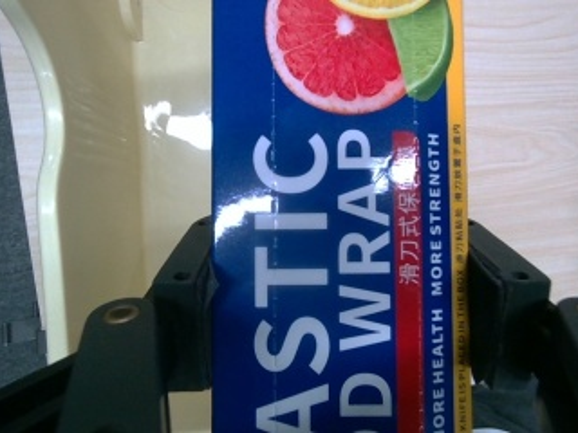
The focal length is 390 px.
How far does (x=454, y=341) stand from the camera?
8.0 centimetres

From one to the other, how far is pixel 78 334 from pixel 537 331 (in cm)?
21.7

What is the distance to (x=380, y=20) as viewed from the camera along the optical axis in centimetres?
8.4

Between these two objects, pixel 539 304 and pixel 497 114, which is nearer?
pixel 539 304

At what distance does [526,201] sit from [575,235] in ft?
0.238

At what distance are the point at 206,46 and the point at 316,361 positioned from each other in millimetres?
334

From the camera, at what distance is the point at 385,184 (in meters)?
0.082

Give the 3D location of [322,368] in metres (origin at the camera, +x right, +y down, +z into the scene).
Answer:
(0.007, 0.031, 0.080)

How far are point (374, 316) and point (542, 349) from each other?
3.0cm

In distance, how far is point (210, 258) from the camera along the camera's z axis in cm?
8.2

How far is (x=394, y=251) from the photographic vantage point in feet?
0.266

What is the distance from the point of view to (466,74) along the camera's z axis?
38.3cm

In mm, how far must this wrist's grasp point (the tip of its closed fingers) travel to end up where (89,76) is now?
213

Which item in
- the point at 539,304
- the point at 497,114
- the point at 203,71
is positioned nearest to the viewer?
the point at 539,304

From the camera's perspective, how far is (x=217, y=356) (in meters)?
0.080

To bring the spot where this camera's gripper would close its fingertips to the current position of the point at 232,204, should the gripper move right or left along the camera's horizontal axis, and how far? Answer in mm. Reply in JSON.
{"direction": "left", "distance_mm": 23}

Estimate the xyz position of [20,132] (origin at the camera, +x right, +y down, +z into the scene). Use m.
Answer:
(-0.228, -0.072, 0.334)

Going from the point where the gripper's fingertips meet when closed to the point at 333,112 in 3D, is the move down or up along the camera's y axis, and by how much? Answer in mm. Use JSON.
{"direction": "up", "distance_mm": 30}

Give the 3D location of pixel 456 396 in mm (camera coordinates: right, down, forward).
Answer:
(34, 37, 80)

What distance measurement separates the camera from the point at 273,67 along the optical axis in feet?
0.274

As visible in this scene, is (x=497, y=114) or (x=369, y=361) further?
(x=497, y=114)

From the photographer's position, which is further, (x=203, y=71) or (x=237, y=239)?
(x=203, y=71)

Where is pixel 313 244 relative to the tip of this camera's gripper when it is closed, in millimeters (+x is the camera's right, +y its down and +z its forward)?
(-6, -2, -32)

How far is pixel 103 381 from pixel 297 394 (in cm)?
4.0

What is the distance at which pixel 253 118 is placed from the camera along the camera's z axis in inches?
3.27

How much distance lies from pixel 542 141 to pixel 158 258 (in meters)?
0.401

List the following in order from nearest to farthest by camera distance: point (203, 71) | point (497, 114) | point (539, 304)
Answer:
point (539, 304) < point (203, 71) < point (497, 114)
